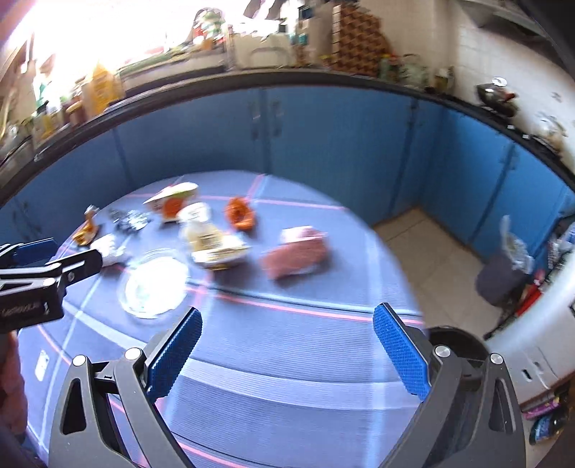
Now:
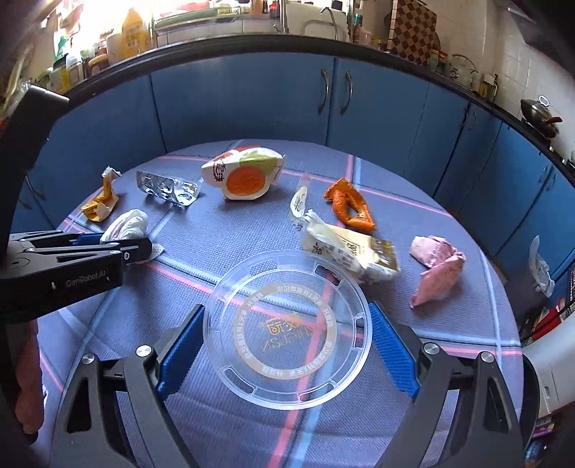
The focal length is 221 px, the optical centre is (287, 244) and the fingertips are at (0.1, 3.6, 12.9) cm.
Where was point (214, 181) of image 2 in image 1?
[156, 210]
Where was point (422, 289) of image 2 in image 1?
[268, 264]
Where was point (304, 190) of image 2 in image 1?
[200, 208]
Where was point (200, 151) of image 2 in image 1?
[153, 188]
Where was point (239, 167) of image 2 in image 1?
[169, 199]
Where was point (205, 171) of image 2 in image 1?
[150, 204]
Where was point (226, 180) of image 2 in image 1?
[163, 208]
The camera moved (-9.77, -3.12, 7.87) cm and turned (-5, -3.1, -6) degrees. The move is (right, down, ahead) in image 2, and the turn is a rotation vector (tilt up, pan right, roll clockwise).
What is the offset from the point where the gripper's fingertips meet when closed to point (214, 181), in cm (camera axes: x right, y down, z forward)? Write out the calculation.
In image 1: (156, 210)
Lens distortion: too large to triangulate
Depth ≈ 19.9 cm
Right of the camera ≈ -7.0 cm
Down from the camera ≈ -6.0 cm
Offset = (right, down, depth) - fingertips = (-7.0, -6.0, 19.9) - (0.1, 3.6, 12.9) = (-7.1, -9.6, 7.0) cm
Would closing now pinch that exact spot? no
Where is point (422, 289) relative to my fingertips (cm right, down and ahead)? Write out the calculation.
In image 1: (268, 264)
Lens distortion: too large to triangulate
Depth ≈ 12.7 cm
Right of the camera ≈ 9.1 cm
Down from the camera ≈ 3.0 cm
Offset = (right, down, depth) - fingertips = (9.1, 3.0, 12.7) - (0.1, 3.6, 12.9) = (9.0, -0.6, -0.2) cm
Would closing now pinch that exact spot? no
